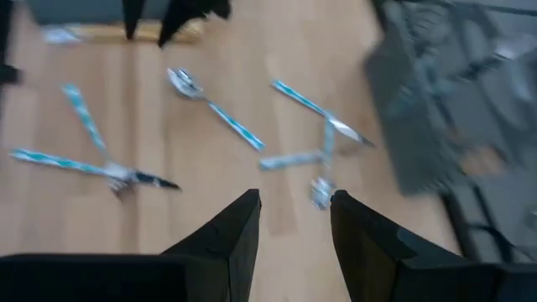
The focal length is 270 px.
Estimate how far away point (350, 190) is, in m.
0.480
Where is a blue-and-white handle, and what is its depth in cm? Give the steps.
Location: (248, 137)
Edge pixels: (210, 101), (262, 148)
Apparent size = sqrt((262 - 210)**2 + (148 - 101)**2) = 70 px
Actual size ~ 12.7 cm
Depth = focal length * actual size / apparent size = 270 * 12.7 / 70 = 49.0 cm
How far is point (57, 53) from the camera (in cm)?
44.8
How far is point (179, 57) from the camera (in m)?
0.498
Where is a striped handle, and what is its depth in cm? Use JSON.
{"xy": [23, 154], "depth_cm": 37.7}
